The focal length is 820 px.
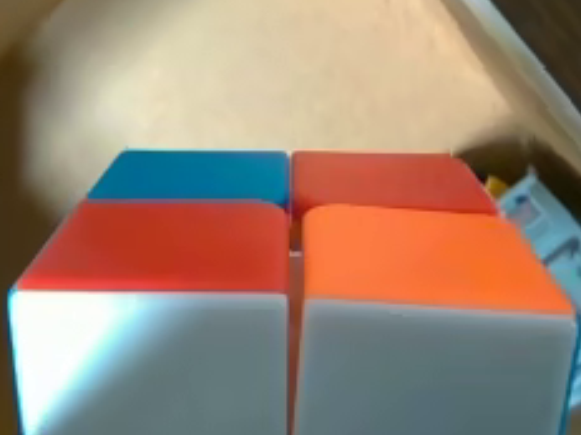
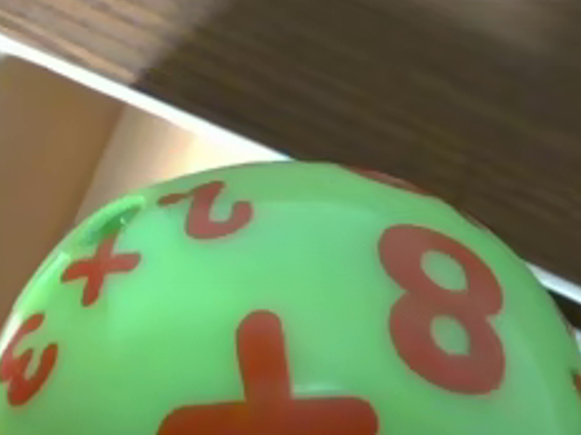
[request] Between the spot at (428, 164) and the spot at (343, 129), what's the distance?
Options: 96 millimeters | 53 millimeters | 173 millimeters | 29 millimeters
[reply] 29 millimeters
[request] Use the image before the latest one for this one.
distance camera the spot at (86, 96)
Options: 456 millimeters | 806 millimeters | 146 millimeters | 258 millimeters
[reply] 258 millimeters
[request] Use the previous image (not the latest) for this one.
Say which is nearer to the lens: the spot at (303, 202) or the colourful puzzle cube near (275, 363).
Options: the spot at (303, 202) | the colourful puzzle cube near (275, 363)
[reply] the colourful puzzle cube near (275, 363)
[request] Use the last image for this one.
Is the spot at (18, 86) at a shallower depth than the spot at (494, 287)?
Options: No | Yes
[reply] No
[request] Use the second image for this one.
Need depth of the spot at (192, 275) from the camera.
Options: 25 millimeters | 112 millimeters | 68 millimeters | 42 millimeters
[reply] 68 millimeters
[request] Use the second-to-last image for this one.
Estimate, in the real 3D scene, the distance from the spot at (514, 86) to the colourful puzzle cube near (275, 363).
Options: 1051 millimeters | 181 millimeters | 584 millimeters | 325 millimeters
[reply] 181 millimeters
